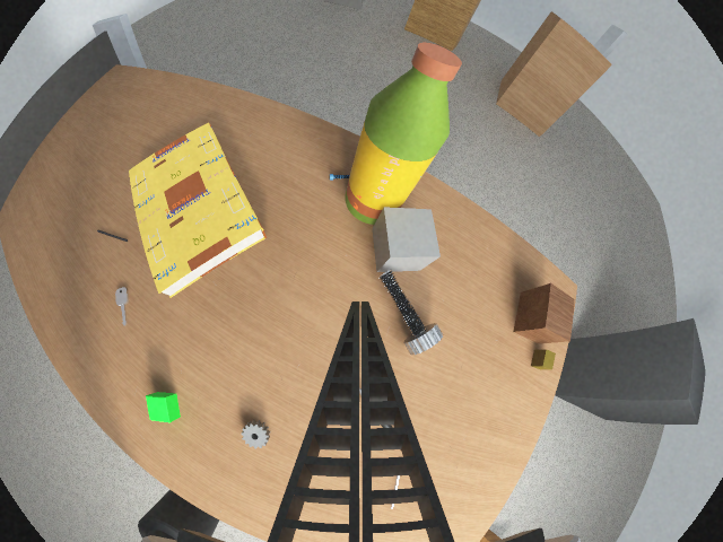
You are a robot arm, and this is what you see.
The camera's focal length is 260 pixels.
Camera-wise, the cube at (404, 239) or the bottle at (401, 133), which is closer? bottle
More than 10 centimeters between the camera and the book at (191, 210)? Yep.
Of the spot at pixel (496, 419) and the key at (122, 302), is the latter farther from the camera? Nope.
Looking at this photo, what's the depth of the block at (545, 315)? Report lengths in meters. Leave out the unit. 0.245
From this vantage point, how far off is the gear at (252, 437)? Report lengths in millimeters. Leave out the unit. 197
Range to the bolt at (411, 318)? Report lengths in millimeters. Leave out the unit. 244
